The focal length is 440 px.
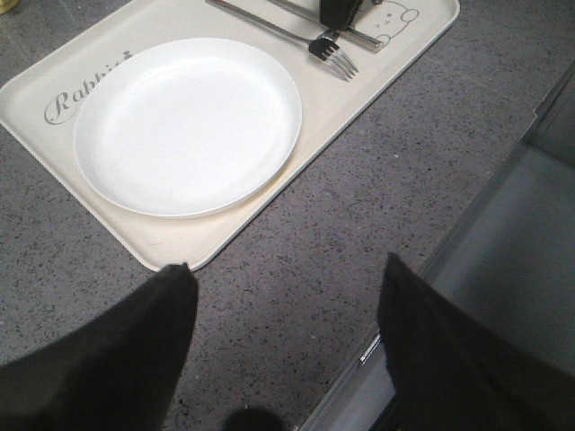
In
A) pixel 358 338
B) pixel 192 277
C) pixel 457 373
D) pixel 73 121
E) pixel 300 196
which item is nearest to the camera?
pixel 457 373

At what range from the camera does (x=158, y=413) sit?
98 millimetres

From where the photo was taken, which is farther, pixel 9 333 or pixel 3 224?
pixel 3 224

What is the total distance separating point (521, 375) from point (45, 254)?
33.4 centimetres

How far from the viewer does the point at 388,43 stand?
412mm

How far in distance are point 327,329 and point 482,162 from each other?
17.7cm

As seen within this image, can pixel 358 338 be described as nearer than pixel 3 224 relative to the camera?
Yes

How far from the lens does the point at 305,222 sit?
32.6 centimetres

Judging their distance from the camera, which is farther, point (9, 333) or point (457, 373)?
point (9, 333)

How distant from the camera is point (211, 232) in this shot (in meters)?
0.324

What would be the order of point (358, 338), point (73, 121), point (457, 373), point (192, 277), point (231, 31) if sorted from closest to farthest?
point (457, 373), point (192, 277), point (358, 338), point (73, 121), point (231, 31)

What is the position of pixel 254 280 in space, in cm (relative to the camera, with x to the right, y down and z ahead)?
(-2.3, 5.9, 30.6)

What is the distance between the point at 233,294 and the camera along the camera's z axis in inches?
11.91

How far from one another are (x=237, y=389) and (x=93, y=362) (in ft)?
0.724

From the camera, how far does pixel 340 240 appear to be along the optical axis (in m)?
0.318

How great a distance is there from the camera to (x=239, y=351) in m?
0.283

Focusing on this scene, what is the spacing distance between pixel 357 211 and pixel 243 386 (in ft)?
0.469

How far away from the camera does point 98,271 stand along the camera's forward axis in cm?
31.6

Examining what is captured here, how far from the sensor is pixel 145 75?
15.66 inches

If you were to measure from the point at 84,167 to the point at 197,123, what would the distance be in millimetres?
95

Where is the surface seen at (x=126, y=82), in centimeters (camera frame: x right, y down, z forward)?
(-14.3, -10.0, 39.1)

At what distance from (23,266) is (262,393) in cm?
19.7

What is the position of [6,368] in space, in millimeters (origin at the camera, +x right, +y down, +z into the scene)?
(-44, 27, 70)
